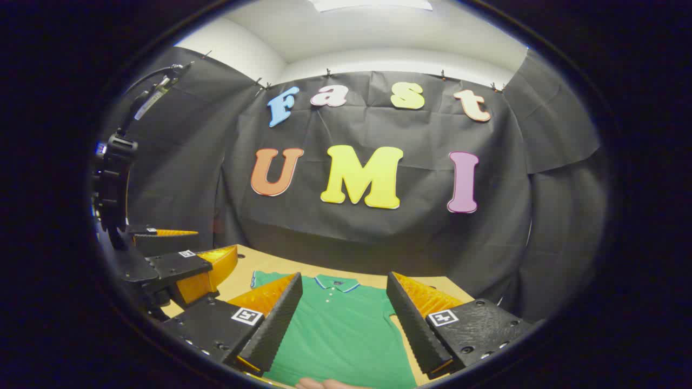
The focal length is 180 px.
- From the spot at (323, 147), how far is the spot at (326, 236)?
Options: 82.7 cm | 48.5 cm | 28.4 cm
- 48.5 cm
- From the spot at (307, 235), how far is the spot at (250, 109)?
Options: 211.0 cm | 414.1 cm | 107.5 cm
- 107.5 cm
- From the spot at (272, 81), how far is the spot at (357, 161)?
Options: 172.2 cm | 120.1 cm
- 120.1 cm
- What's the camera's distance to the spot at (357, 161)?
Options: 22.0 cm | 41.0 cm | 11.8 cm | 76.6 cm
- 76.6 cm
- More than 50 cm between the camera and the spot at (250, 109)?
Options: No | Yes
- Yes
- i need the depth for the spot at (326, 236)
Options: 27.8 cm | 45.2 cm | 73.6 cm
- 73.6 cm
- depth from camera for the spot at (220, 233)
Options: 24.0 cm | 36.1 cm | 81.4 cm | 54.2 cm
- 81.4 cm
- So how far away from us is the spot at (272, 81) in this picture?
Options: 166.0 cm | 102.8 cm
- 102.8 cm
